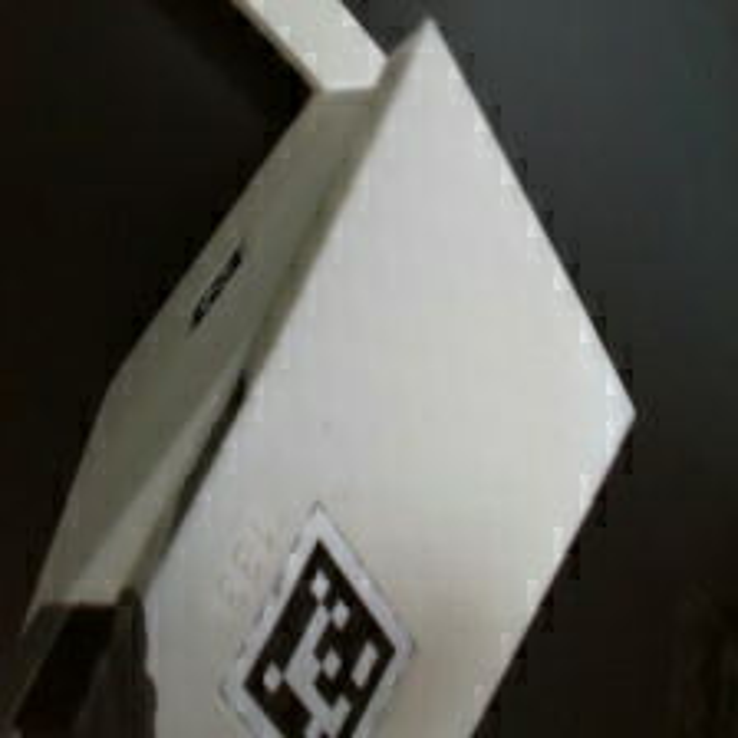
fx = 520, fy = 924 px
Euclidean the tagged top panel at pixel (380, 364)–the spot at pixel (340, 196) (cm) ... 1.8
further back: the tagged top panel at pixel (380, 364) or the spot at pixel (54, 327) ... spot at pixel (54, 327)
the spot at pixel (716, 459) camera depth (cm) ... 35.1
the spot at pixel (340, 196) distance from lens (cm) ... 9.1
